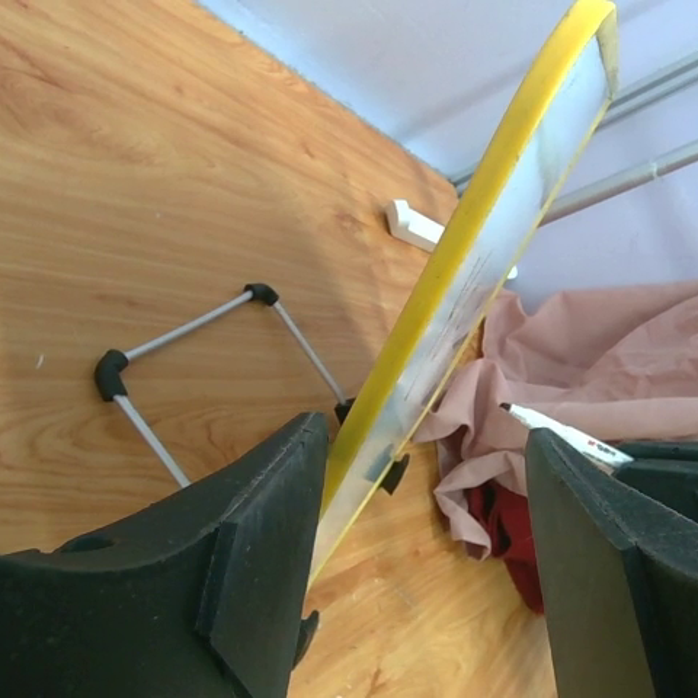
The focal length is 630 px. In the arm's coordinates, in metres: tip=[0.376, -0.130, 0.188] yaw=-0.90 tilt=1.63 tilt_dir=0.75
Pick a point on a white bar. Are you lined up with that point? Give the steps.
White bar: pixel (122, 400)
Spot straight below the gripper: (8, 602)
Gap right in the image ~ 0.003 m
Gap up in the image ~ 0.096 m
Image right, in the arm's axes = (cos(yaw), sin(yaw)) = (cos(-0.90), sin(-0.90)) = (0.622, -0.783)
Image up, in the arm's axes = (-sin(yaw), cos(yaw)) = (0.783, 0.622)
Move = gap right * image right + gap up * image up = 0.003 * (0.622, -0.783) + 0.096 * (0.783, 0.622) = (0.077, 0.057) m
Goal = tip + move = (0.376, -0.130) + (0.077, 0.057) = (0.453, -0.073) m
Length of the move = sqrt(0.077**2 + 0.057**2) = 0.096 m
Lined up (within 0.02 m)? 0.096 >= 0.02, so no
